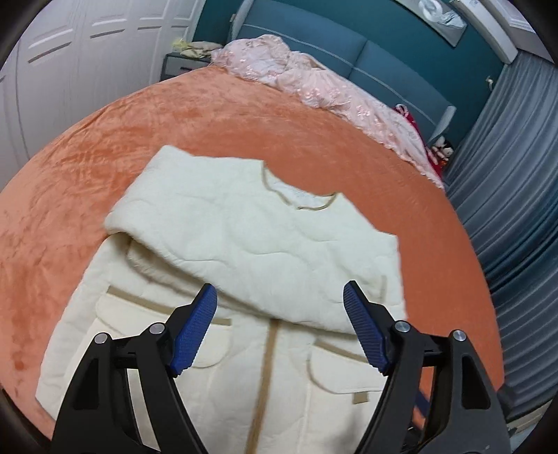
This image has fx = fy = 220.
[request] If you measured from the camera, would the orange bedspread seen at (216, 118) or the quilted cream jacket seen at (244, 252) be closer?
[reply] The quilted cream jacket.
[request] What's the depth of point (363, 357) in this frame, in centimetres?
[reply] 25.1 centimetres.
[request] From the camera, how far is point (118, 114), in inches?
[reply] 16.1 inches.
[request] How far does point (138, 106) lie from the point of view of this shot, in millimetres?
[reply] 466 millimetres.
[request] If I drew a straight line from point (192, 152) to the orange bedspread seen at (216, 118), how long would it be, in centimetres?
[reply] 20.5 centimetres.
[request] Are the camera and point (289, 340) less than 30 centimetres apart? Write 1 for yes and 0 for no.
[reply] 1
